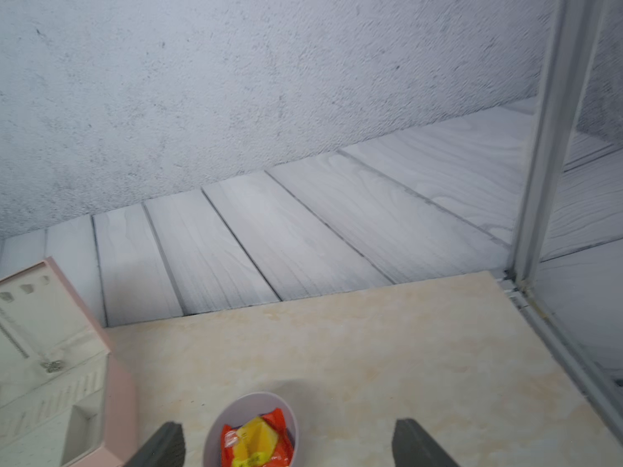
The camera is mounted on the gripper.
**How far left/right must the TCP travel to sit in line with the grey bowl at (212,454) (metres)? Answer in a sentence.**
The left/right displacement of the grey bowl at (212,454) relative to the tool tip is 0.086 m to the left.

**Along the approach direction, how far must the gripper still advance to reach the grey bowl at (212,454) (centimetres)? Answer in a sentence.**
The fingertips would come level with the grey bowl at (212,454) after a forward move of 13.0 cm.

